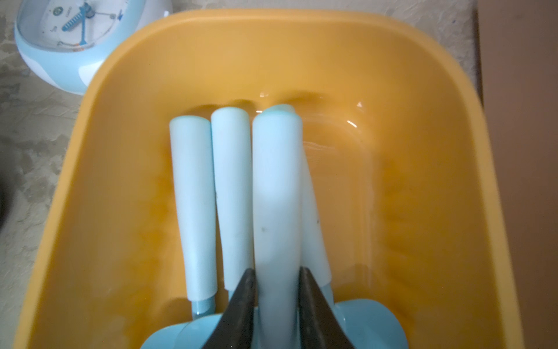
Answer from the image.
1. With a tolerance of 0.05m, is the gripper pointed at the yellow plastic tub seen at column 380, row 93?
no
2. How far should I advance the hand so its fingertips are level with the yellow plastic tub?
Close to 0.060m.
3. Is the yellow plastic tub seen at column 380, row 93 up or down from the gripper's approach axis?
Go up.
